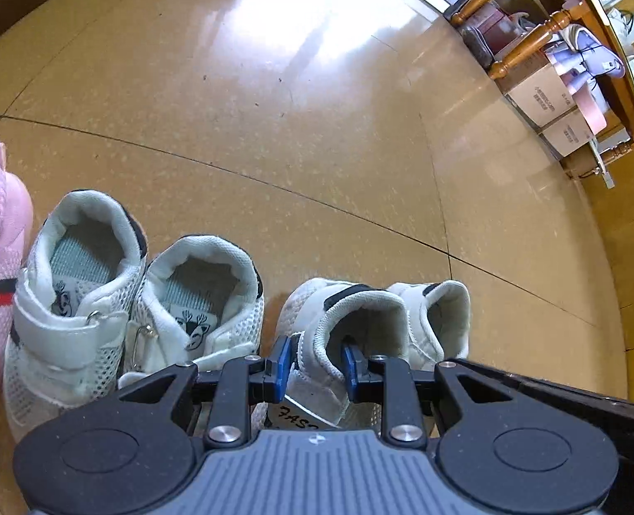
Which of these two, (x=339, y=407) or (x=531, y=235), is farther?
(x=531, y=235)

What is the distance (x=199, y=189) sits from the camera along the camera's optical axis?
0.232 metres

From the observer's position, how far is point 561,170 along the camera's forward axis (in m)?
1.298

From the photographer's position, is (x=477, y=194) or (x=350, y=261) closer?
(x=350, y=261)

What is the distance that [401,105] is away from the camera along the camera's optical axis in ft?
1.491

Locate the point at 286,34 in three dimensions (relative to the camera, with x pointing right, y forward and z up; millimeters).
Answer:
(-47, 385, 345)

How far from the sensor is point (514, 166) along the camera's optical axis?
68.7cm

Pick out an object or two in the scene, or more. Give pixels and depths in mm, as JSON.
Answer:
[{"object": "floor", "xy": [318, 158], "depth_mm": 307}]

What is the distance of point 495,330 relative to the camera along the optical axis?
1.176 ft

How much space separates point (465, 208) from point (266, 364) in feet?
1.372

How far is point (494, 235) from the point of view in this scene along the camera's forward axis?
0.450m

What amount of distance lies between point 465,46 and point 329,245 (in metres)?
1.662

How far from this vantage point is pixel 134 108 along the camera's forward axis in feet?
0.735

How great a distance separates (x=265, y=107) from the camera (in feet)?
0.984

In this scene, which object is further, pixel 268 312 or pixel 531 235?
pixel 531 235

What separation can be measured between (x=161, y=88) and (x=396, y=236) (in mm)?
289

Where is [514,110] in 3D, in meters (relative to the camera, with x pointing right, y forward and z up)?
(0.915, 1.102, 0.695)

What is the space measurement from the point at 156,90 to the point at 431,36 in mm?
1081
